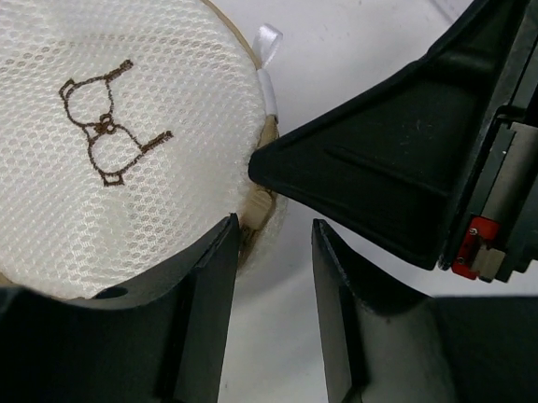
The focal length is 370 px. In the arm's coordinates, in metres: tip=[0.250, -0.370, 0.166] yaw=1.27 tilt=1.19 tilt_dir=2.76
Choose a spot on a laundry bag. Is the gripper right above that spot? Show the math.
Laundry bag: at (48, 189)
Going straight down, the gripper lands at: (273, 226)
Offset right in the image ≈ -0.097 m
Offset up in the image ≈ 0.015 m
Image right, in the arm's axes = (cos(yaw), sin(yaw)) = (cos(1.27), sin(1.27)) = (0.296, 0.955)
Image up, in the arm's axes = (-sin(yaw), cos(yaw)) = (-0.955, 0.296)
Move = offset right × image right + offset up × image up = -0.097 × (0.296, 0.955) + 0.015 × (-0.955, 0.296) = (-0.043, -0.088) m
Target = tip + move = (0.250, -0.370) + (-0.043, -0.088) = (0.207, -0.458) m
Length of the move = √((-0.043)² + (-0.088)²) = 0.098 m
Lined up (within 0.02 m)? 0.098 ≥ 0.02, so no
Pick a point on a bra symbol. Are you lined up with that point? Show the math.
Bra symbol: at (108, 123)
Going straight down, the gripper lands at: (273, 226)
Offset right in the image ≈ -0.074 m
Offset up in the image ≈ 0.045 m
Image right, in the arm's axes = (cos(yaw), sin(yaw)) = (cos(1.27), sin(1.27)) = (0.296, 0.955)
Image up, in the arm's axes = (-sin(yaw), cos(yaw)) = (-0.955, 0.296)
Move = offset right × image right + offset up × image up = -0.074 × (0.296, 0.955) + 0.045 × (-0.955, 0.296) = (-0.065, -0.057) m
Target = tip + move = (0.250, -0.370) + (-0.065, -0.057) = (0.185, -0.427) m
Length of the move = √((-0.065)² + (-0.057)²) = 0.086 m
Lined up (within 0.02 m)? 0.086 ≥ 0.02, so no
